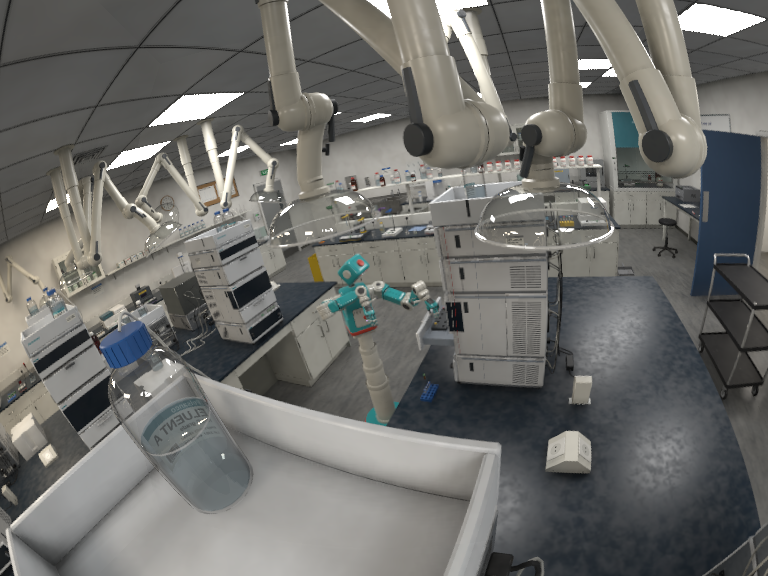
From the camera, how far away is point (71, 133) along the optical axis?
1243 mm

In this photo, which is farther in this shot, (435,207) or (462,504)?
(435,207)

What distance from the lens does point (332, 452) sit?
1.071 ft

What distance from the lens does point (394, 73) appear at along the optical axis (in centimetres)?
271.3

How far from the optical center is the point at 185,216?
5.614 meters

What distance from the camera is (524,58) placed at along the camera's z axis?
2.509 meters

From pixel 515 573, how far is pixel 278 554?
92.5 centimetres

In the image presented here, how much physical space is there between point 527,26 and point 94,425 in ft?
12.149

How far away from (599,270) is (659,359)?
2.638m

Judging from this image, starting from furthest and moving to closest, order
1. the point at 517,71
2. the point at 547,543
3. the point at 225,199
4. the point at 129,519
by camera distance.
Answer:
the point at 517,71 → the point at 225,199 → the point at 547,543 → the point at 129,519

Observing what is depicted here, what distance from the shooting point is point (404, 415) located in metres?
1.506

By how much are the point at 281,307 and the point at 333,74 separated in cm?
218.2

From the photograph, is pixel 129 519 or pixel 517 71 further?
pixel 517 71

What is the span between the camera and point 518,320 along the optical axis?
1330 millimetres

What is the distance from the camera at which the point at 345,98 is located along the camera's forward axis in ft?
11.373

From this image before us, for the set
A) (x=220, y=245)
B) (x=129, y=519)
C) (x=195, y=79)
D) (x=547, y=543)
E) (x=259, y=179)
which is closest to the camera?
(x=129, y=519)

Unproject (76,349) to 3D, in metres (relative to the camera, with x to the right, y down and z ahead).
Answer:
(-1.670, 0.334, 1.227)

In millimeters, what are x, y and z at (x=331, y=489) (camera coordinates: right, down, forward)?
(-57, 219, 312)

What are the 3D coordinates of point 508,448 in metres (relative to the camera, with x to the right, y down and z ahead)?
(0.509, 0.656, 1.179)

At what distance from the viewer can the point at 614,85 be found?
12.689ft

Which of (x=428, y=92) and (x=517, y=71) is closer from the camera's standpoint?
(x=428, y=92)

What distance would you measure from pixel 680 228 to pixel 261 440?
740.7cm

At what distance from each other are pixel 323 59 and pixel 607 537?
2932 millimetres
